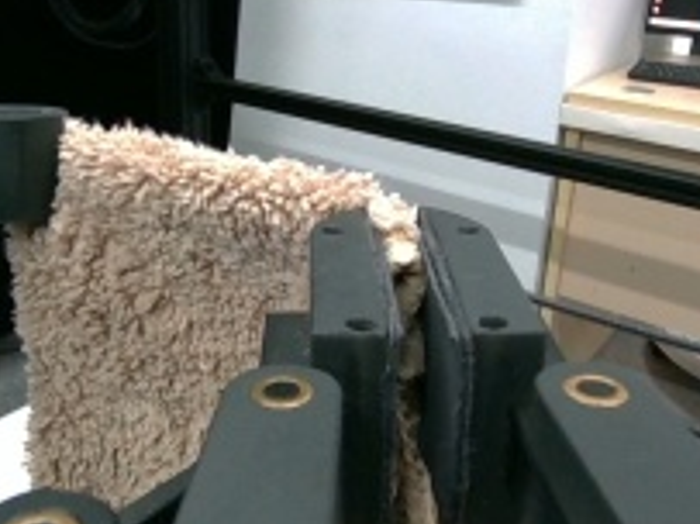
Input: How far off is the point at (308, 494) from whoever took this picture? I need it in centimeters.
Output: approx. 5.7 centimeters
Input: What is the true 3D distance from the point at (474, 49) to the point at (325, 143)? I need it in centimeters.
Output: approx. 46.2 centimeters
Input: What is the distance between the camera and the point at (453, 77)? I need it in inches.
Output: approx. 57.2 inches
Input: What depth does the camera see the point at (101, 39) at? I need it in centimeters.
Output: approx. 147.3 centimeters
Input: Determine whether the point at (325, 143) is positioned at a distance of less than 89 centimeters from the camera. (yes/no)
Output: no
